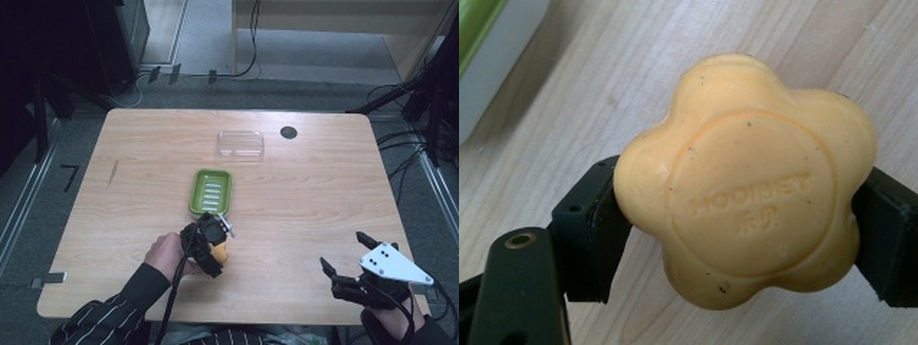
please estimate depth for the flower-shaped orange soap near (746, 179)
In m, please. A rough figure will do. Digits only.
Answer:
0.06
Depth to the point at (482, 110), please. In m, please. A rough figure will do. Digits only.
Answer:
0.12
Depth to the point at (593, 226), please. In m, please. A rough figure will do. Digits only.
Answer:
0.07
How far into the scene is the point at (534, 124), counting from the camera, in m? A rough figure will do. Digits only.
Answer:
0.13
